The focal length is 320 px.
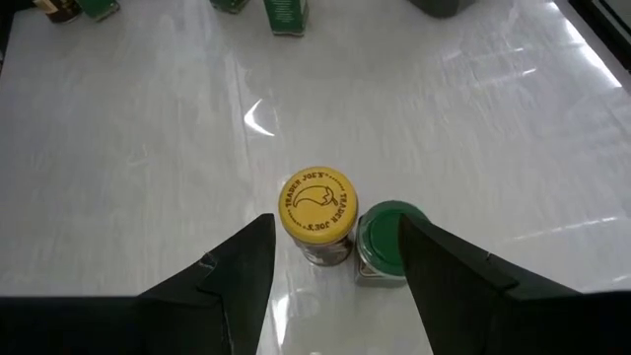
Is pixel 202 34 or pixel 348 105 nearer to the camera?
pixel 348 105

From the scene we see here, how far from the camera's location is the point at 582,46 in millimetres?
357

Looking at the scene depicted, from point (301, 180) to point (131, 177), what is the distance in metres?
0.23

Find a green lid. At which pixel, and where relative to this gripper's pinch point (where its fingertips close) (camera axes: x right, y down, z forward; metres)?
(386, 235), offset (0.031, 0.016, 0.076)

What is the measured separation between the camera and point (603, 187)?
0.29 m

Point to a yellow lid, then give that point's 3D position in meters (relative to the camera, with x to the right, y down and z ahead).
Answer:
(317, 206), at (0.002, 0.019, 0.195)

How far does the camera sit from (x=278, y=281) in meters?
0.28

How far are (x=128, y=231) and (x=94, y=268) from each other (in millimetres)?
44

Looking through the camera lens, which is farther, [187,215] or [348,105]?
[348,105]

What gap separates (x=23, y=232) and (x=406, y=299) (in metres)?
0.38

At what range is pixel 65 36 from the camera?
436mm

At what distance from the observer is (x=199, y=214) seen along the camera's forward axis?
0.31 meters

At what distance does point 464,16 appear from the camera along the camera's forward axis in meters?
0.39

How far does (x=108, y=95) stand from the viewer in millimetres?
387

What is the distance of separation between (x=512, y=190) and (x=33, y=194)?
487 mm

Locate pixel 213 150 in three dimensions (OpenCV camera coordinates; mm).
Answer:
(-107, -27, 342)

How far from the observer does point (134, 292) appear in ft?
0.95

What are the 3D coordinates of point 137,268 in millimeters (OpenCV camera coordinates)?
(-165, 87, 298)

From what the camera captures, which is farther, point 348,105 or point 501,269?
point 348,105
